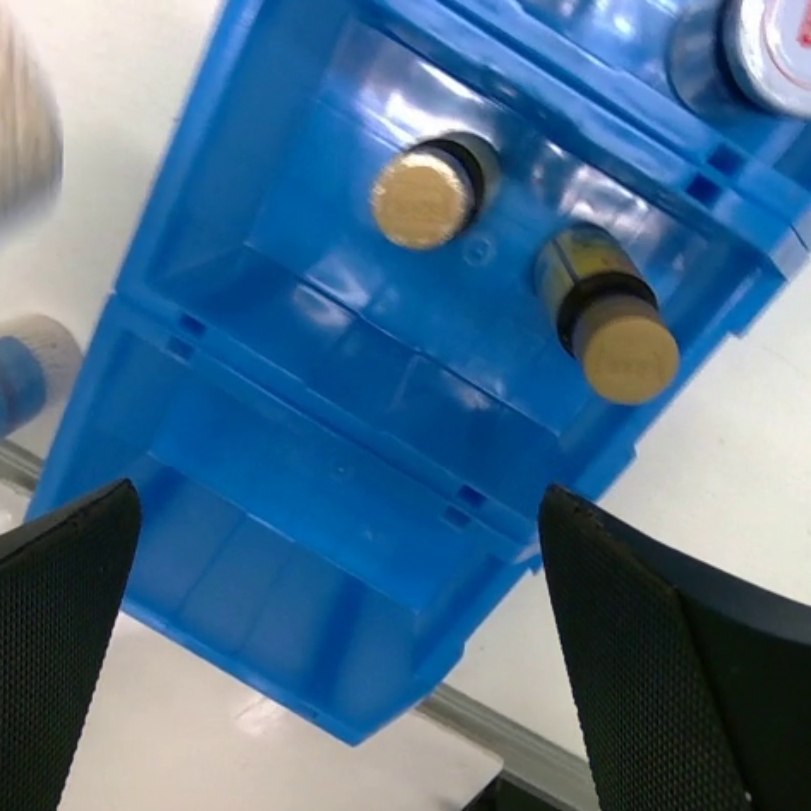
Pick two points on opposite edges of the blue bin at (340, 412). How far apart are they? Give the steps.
Physical size ~ 24.3 cm
Opposite edges: (195, 87), (633, 445)
Size in pixels = sqrt((633 - 195)**2 + (445 - 87)**2) = 566 px
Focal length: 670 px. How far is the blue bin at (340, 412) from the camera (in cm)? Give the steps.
Distance from the camera = focal length * physical size / size in pixels = 670 * 24.3 / 566 = 28.8 cm
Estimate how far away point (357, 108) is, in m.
0.33
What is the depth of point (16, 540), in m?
0.11
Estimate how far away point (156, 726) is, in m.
0.52
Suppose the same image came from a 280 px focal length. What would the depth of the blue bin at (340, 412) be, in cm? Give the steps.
Distance from the camera = focal length * physical size / size in pixels = 280 * 24.3 / 566 = 12.0 cm
